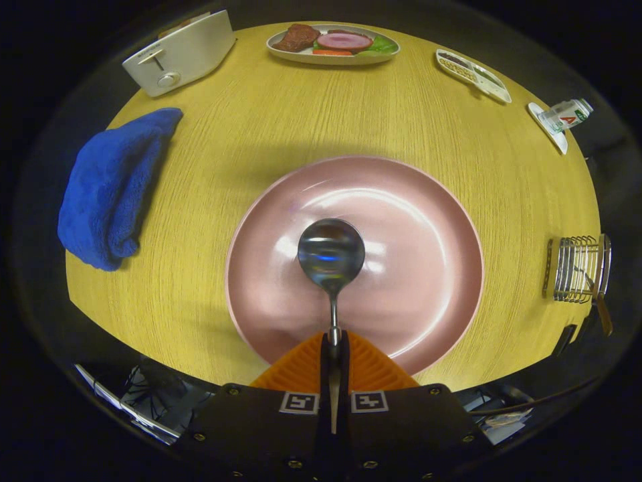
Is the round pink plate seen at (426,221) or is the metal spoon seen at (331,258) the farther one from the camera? the round pink plate
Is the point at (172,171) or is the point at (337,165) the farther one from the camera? the point at (172,171)
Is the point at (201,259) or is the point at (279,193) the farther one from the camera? the point at (201,259)
